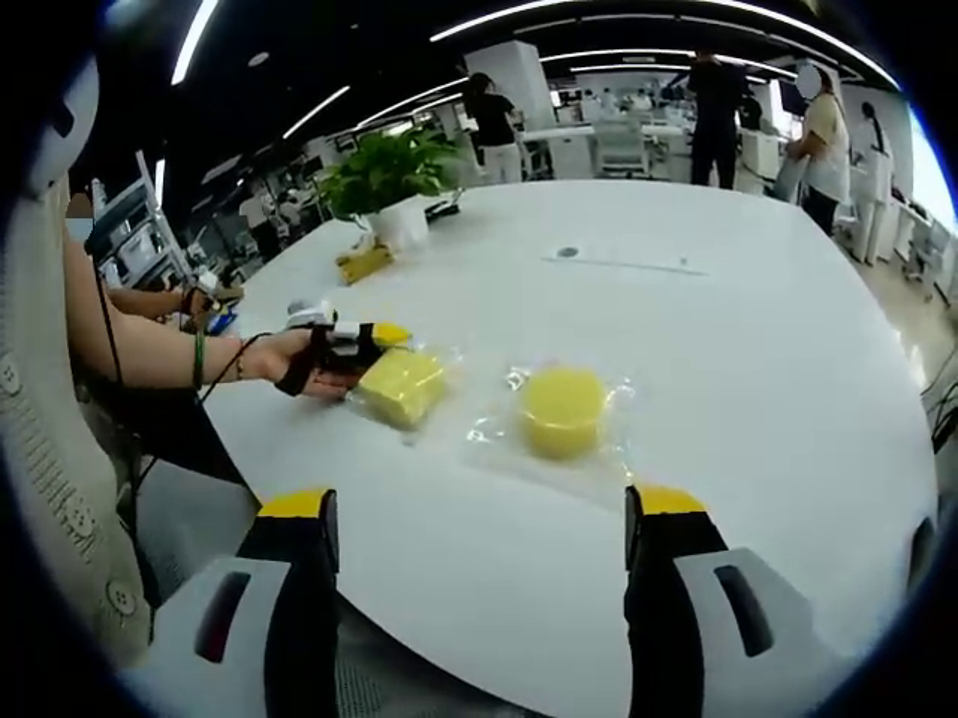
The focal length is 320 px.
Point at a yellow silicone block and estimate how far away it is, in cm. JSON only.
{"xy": [563, 400], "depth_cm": 27.0}
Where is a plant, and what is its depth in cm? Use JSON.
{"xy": [391, 171], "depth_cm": 63.5}
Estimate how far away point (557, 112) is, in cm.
436.6
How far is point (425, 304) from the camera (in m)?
0.54
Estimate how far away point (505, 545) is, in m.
0.22
